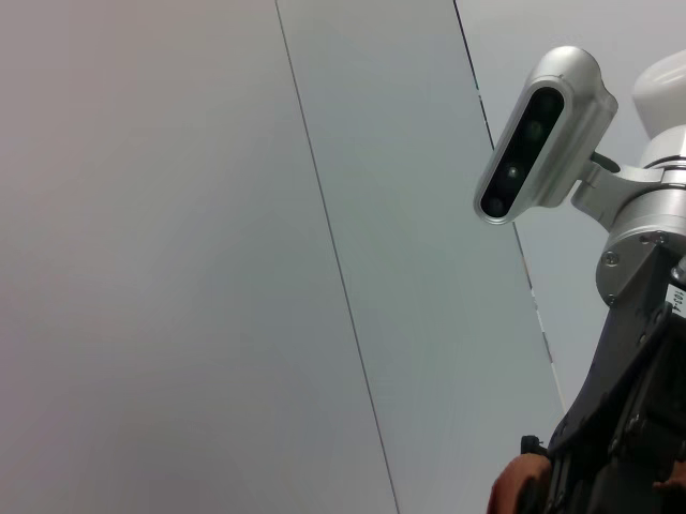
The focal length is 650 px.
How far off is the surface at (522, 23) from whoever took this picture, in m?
approx. 0.863 m
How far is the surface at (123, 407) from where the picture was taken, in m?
approx. 0.422 m
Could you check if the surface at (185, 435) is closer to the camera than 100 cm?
yes
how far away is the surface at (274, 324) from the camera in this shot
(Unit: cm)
approx. 53.7 cm
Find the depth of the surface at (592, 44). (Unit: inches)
approx. 32.4 in
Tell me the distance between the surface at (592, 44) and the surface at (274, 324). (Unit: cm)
approx. 56.9 cm
